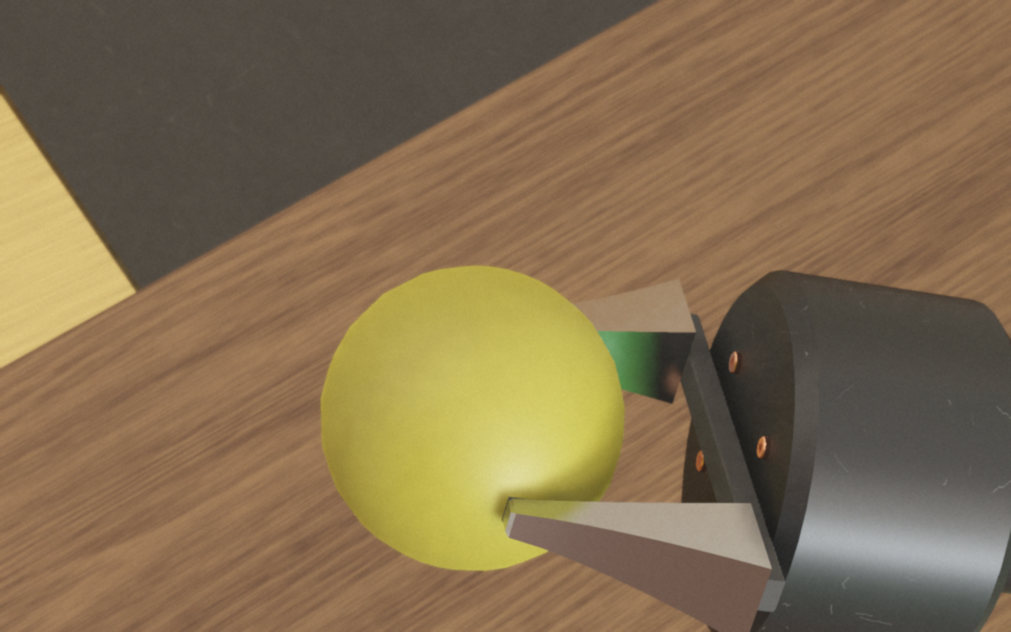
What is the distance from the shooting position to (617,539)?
0.682 meters

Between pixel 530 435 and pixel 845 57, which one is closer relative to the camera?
pixel 530 435

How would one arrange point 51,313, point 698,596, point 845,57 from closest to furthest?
1. point 698,596
2. point 845,57
3. point 51,313

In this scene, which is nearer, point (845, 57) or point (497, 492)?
point (497, 492)

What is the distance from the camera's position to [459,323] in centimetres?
68.9

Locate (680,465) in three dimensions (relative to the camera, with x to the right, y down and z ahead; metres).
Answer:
(0.055, 0.047, 1.026)

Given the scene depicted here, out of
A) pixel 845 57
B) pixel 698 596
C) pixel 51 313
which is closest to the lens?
pixel 698 596

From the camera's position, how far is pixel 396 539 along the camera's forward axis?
701 mm

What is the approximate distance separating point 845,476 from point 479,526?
0.078 metres

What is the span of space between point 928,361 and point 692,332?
0.068 m

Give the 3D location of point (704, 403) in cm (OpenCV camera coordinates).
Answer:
(4.5, 2.0, 73.8)

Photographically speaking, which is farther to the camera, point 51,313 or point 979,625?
point 51,313

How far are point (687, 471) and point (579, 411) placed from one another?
78 millimetres

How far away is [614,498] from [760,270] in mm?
105

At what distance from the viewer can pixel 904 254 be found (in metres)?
1.090

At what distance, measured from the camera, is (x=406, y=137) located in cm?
221.2

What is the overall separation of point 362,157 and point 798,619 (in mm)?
1508

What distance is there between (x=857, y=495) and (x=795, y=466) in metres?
0.015

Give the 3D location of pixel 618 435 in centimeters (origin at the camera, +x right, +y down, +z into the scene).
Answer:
(2.4, 2.6, 70.6)

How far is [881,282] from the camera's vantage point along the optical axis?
1.081 meters

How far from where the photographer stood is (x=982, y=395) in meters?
0.703

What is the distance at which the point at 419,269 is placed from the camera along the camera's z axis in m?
1.039

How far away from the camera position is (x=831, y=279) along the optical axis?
0.727 meters
